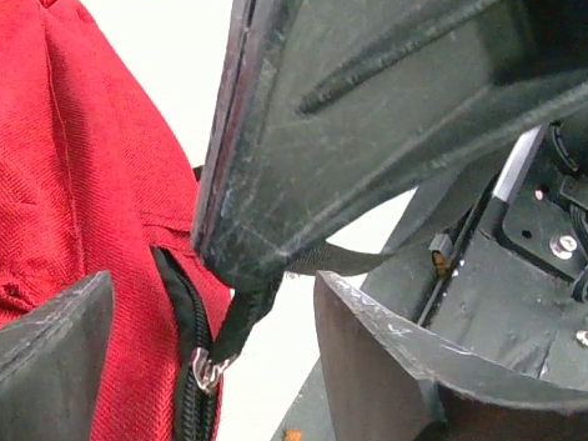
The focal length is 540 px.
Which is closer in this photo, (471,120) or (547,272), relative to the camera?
(471,120)

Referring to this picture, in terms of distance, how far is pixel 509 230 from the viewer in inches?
13.42

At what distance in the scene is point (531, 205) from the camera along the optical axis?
0.354 m

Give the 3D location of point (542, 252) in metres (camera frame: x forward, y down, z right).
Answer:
(0.338, 0.019, 0.144)

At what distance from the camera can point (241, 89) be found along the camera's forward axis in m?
0.086

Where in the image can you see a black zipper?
[186,321]

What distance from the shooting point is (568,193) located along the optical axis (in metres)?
0.361

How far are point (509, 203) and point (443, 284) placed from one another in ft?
0.232

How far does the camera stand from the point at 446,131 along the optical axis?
10.1cm

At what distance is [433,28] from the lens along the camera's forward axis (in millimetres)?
87

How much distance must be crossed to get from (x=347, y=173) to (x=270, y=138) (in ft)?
0.055

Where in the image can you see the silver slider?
[204,370]

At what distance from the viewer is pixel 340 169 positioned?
0.097 meters

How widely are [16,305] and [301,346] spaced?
16.1cm

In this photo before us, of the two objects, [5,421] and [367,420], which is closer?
[5,421]

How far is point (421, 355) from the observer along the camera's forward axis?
9.0cm

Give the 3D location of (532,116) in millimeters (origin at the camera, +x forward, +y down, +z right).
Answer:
(96, -17, 39)

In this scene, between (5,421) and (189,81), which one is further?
(189,81)

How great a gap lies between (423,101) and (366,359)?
0.151 ft
